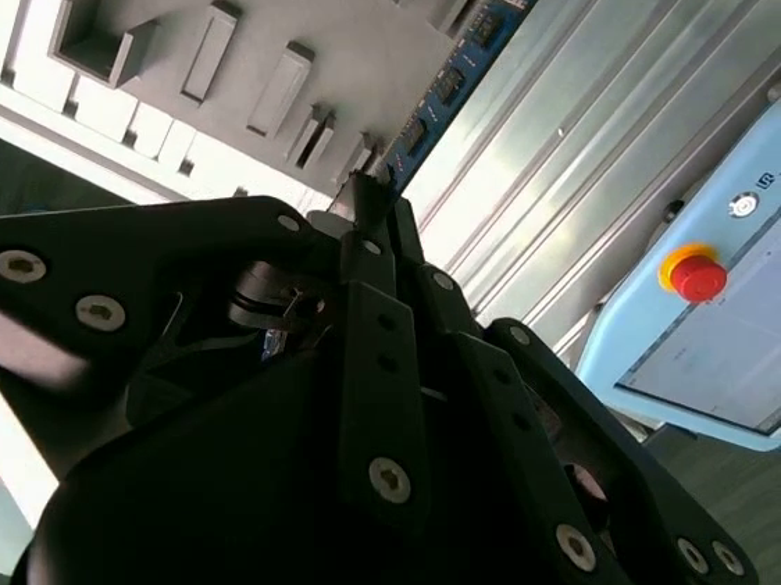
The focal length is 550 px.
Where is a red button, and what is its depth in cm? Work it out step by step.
Pixel: (699, 278)
Edges: (681, 261), (716, 295)
Apparent size = √((716 - 681)² + (295 - 261)²) = 49 px
True size ≈ 2.9 cm
Distance = focal length · true size / apparent size = 550 · 2.9 / 49 = 32.6 cm
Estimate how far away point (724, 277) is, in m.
0.33
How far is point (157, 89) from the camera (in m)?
0.33
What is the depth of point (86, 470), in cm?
5.9
